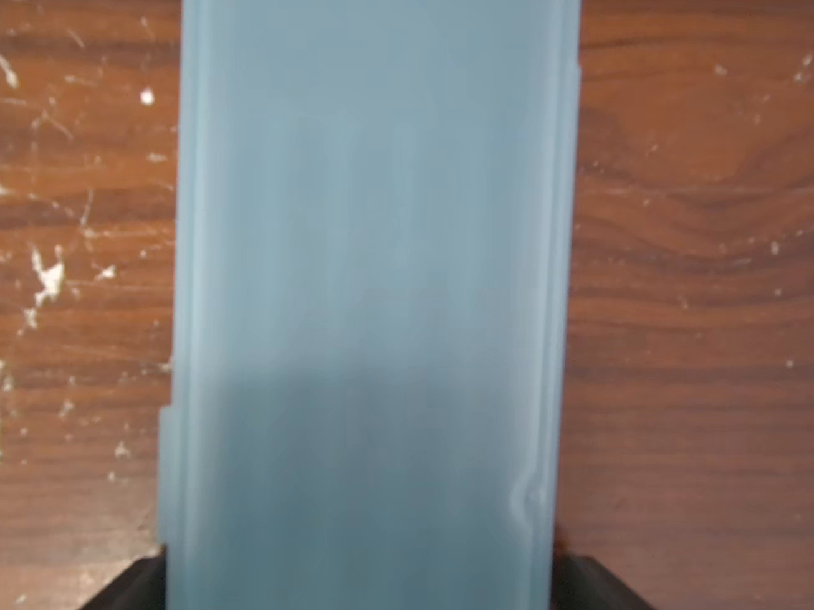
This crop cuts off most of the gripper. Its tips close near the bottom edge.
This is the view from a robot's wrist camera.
wrist cam: the frosted rectangular case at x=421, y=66 above or below the jaws' center line, how far
Report lengths in centimeters. Just the number. Count down as positive.
-9.8
Sideways adjustment for the frosted rectangular case? Report lengths in centimeters. Just the number. Positive means left.
-1.6
